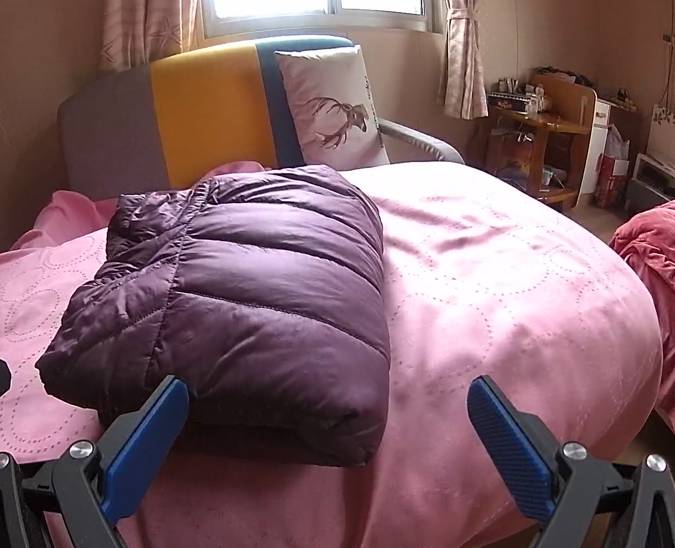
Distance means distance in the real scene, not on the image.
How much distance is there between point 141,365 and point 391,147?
131.4 centimetres

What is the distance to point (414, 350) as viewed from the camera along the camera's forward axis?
0.272m

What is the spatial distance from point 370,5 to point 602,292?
1.681 m

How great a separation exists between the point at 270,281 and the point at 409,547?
0.212m

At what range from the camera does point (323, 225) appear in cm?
26.9

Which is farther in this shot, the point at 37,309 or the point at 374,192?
the point at 374,192

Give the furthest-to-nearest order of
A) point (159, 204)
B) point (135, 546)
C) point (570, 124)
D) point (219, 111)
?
point (570, 124) → point (219, 111) → point (159, 204) → point (135, 546)

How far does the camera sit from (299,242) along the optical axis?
0.791 feet

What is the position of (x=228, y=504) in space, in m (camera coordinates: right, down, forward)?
(-0.071, 0.151, 0.177)

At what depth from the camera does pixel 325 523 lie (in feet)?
0.588

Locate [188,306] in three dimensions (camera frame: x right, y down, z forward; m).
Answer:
(-0.083, 0.018, 0.178)

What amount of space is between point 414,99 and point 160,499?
178.3cm

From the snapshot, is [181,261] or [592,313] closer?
[181,261]

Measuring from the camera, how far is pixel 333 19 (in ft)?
4.137

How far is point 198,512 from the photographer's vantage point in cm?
16.6

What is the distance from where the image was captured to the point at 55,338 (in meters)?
0.155

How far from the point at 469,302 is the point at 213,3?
5.069 ft

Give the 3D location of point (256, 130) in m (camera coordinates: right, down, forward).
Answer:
(-0.273, -0.497, 1.075)

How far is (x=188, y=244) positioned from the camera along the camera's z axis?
23.3cm

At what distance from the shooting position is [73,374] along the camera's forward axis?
0.145 metres

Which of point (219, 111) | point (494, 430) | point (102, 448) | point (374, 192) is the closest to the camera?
point (102, 448)

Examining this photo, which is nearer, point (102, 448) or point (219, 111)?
point (102, 448)

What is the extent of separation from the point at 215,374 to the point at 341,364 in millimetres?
64
